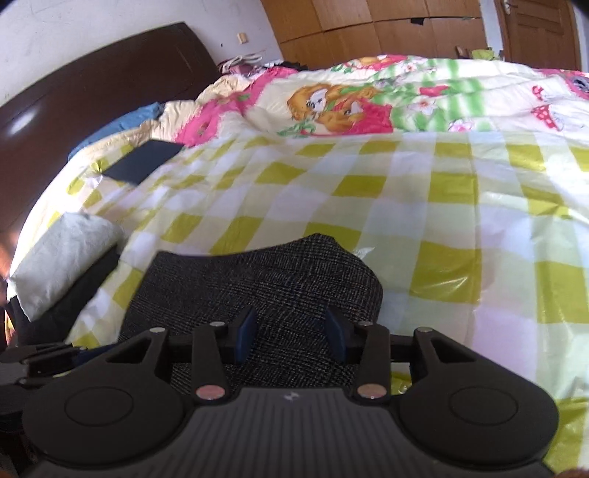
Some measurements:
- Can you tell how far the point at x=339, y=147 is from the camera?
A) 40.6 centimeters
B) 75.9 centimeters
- A) 40.6 centimeters
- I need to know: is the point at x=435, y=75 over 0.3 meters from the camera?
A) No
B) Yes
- B) Yes
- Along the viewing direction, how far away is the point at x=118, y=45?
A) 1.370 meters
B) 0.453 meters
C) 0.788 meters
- C) 0.788 meters
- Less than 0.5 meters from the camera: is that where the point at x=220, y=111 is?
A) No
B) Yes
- A) No
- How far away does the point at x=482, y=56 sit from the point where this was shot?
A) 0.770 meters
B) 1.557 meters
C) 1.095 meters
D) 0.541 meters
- C) 1.095 meters
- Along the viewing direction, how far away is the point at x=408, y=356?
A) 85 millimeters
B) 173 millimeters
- A) 85 millimeters
